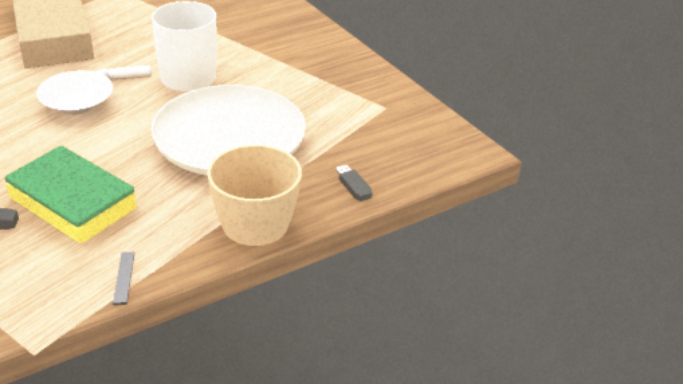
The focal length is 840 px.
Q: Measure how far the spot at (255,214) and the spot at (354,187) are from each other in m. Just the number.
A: 0.13
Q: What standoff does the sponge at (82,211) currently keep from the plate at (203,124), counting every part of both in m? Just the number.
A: 0.06
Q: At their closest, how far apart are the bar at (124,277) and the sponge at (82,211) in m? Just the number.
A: 0.04
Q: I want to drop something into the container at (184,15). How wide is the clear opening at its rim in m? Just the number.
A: 0.07
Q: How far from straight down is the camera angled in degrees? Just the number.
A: 52
